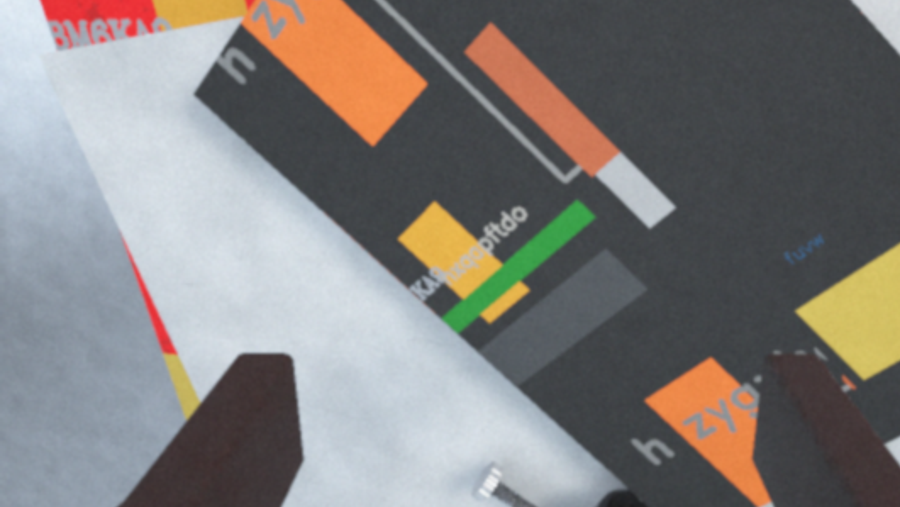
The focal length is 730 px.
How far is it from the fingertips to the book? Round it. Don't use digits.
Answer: Nine centimetres
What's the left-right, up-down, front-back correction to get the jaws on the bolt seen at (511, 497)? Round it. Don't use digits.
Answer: Left one centimetre / down eleven centimetres / forward eleven centimetres
